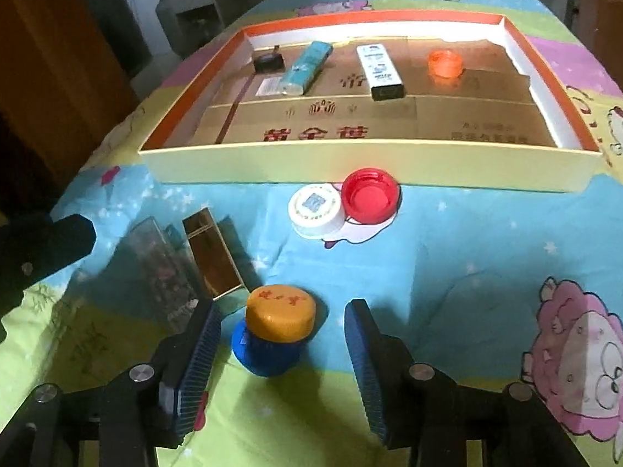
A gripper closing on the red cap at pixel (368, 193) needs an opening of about 3.1 cm.
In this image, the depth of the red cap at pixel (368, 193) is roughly 18.2 cm.
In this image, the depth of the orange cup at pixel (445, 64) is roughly 23.3 cm.
